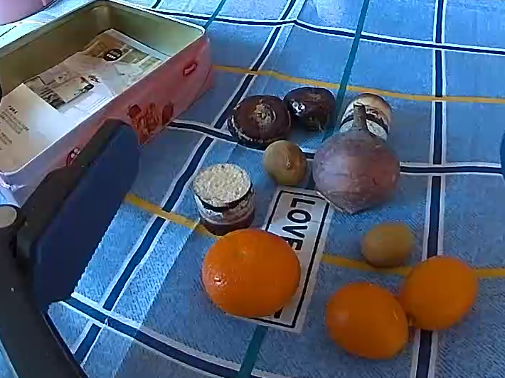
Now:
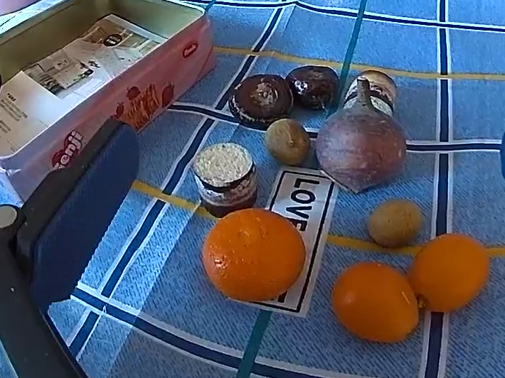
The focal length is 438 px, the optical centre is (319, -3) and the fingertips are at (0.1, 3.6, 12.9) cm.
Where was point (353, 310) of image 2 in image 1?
[345, 327]
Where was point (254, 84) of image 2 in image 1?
[253, 105]
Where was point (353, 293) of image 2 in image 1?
[346, 311]
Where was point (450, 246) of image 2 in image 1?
[440, 267]
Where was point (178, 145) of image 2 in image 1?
[178, 163]
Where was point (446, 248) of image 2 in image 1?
[437, 269]
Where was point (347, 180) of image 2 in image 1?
[342, 201]
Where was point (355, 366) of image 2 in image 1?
out of view
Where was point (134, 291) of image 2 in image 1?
[135, 305]
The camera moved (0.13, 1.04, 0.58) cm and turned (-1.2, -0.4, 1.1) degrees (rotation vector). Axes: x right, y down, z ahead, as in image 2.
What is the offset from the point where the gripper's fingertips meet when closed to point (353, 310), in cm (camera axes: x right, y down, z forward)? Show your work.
Same point in image 1: (345, 327)
Lens distortion: too large to triangulate
Depth ≈ 14.5 cm
Right of the camera ≈ 1.4 cm
Down from the camera ≈ 12.8 cm
From the fingertips = (right, down, depth) - fingertips = (1.4, 12.8, 14.5) - (0.1, 3.6, 12.9) = (1.3, 9.2, 1.6) cm
Would closing now pinch that exact spot? no
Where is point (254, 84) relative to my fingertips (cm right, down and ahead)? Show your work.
Same point in image 1: (253, 105)
Lens distortion: too large to triangulate
Depth ≈ 28.4 cm
Right of the camera ≈ -4.2 cm
Down from the camera ≈ 5.8 cm
From the fingertips = (right, down, depth) - fingertips = (-4.2, 5.8, 28.4) - (0.1, 3.6, 12.9) = (-4.3, 2.2, 15.5) cm
Would closing now pinch that exact spot? no
